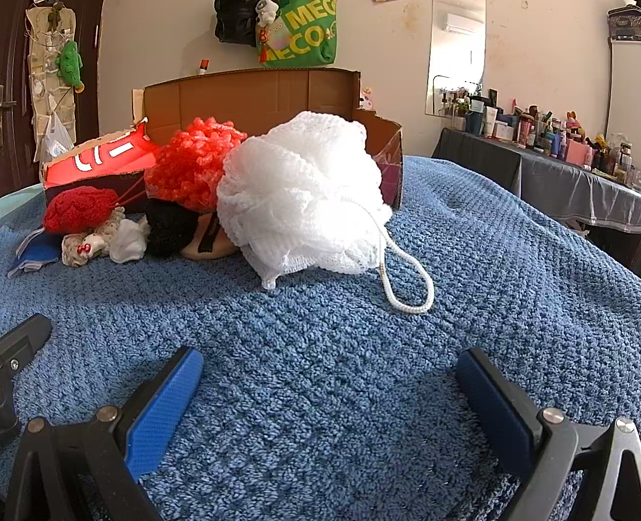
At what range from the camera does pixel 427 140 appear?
4.339ft

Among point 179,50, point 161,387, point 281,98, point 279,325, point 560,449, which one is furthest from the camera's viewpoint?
point 179,50

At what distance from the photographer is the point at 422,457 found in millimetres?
70

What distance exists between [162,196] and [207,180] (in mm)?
30

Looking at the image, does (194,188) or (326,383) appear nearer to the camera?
(326,383)

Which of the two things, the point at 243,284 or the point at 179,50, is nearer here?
the point at 243,284

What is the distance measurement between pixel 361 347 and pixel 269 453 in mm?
54

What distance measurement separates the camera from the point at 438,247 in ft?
0.62

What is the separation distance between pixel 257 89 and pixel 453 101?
3.934 feet

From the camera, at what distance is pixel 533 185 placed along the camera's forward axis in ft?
2.42

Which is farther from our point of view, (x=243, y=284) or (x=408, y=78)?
(x=408, y=78)

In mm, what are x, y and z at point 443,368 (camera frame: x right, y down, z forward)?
(45, 40, 101)

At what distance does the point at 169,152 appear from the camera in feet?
0.48

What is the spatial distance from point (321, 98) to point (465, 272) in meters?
0.37

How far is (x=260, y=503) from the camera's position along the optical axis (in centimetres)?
5.8

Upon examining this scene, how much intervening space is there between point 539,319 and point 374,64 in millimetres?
1388

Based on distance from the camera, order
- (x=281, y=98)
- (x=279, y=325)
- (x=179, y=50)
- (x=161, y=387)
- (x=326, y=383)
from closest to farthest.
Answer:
(x=161, y=387)
(x=326, y=383)
(x=279, y=325)
(x=281, y=98)
(x=179, y=50)

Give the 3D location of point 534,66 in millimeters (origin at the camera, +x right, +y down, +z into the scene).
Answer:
(1123, -1044, 1062)

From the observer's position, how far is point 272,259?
135 millimetres

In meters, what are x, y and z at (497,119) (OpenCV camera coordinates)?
(0.820, -0.667, 1.135)

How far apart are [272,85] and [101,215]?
343 millimetres

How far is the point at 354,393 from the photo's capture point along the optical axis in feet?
0.30

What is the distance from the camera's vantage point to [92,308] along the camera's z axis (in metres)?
0.12
